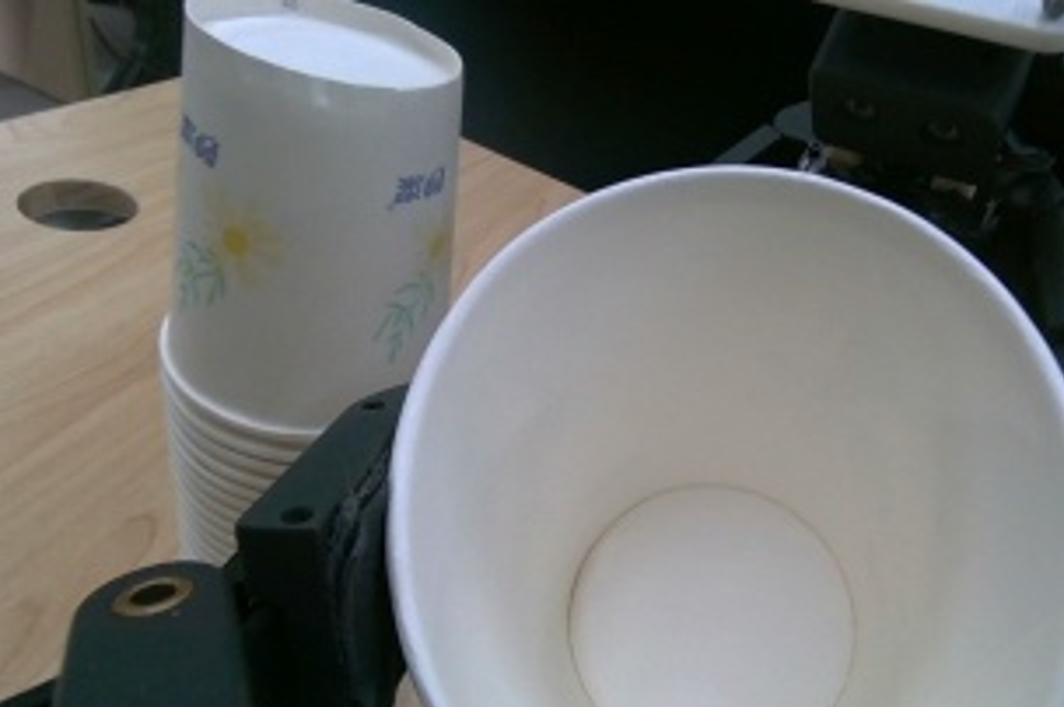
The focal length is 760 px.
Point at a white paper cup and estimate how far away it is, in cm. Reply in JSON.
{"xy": [747, 565], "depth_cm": 12.6}
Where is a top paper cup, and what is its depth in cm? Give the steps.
Location: (316, 166)
Opposite edges: (179, 208), (451, 221)
Apparent span = sqrt((451 - 179)^2 + (221 - 208)^2) = 272 px
True span ≈ 5.5 cm
Depth = focal length * true span / apparent span = 760 * 5.5 / 272 = 15.4 cm
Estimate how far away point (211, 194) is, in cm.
15.0
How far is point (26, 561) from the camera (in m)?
0.237
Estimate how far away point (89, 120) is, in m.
0.436
